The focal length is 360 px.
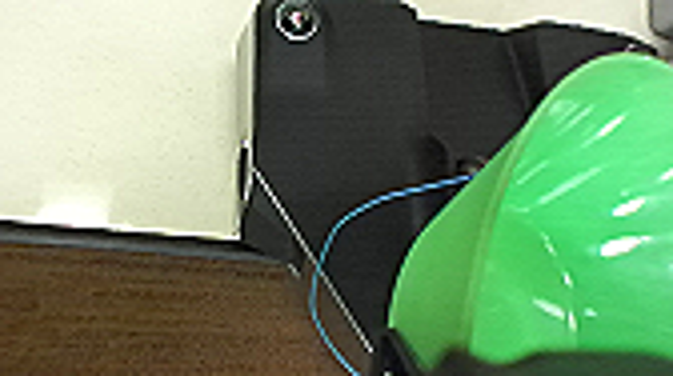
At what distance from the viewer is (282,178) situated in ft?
1.38

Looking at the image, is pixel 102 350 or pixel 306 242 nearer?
pixel 306 242

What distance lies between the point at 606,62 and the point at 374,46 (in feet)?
1.08

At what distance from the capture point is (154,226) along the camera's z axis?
648 mm

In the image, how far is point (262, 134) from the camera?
1.354ft

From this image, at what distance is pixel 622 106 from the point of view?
0.563ft

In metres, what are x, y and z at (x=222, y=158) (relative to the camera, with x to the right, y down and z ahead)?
(-0.218, -0.058, 0.694)

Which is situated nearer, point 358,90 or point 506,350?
point 506,350

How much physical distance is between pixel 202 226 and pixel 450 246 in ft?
1.98

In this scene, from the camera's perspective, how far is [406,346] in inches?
4.91

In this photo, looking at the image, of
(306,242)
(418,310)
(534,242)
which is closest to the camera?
(418,310)

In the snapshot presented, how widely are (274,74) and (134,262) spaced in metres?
0.47

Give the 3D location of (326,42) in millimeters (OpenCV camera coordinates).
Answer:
(-12, -176, 436)

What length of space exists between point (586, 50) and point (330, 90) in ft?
1.40

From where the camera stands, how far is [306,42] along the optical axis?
1.424ft

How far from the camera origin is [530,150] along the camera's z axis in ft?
0.59

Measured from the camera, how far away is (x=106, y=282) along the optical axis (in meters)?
0.65

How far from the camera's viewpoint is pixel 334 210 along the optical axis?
16.19 inches

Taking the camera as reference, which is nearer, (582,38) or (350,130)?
(350,130)

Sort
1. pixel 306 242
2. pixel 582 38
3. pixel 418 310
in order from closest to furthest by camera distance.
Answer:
pixel 418 310 < pixel 306 242 < pixel 582 38

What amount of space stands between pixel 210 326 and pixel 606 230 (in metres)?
0.66

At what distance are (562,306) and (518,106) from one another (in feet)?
1.46

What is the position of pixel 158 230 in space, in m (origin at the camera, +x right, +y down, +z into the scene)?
(-0.320, 0.075, 0.653)
